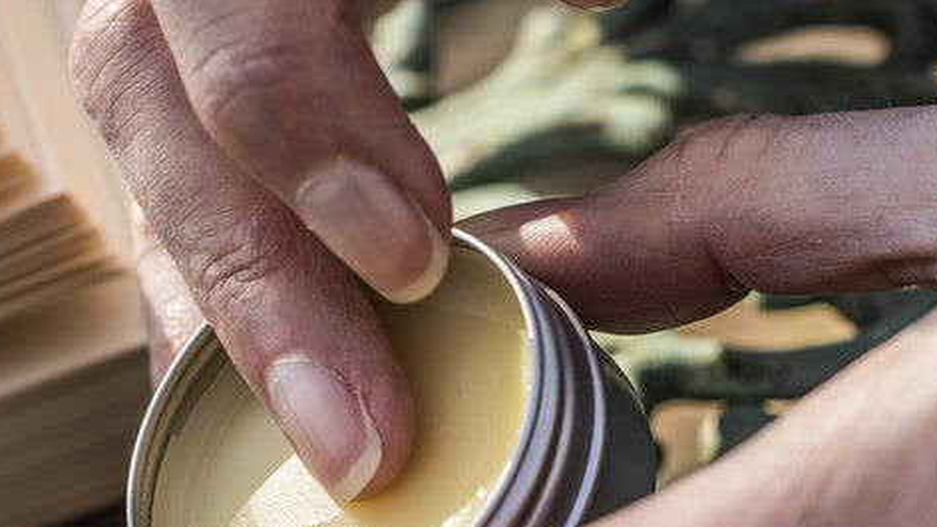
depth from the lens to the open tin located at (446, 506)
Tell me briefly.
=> Estimated at 0.306 m.
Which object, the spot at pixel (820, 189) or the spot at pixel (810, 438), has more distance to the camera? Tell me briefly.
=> That's the spot at pixel (820, 189).
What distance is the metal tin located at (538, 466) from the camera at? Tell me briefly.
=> It's roughly 0.290 m from the lens.
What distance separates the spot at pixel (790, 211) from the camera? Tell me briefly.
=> Looks like 0.318 m.
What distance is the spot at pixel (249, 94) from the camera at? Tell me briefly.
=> 0.302 m or so.
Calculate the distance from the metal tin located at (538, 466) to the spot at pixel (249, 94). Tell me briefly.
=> I get 0.057 m.
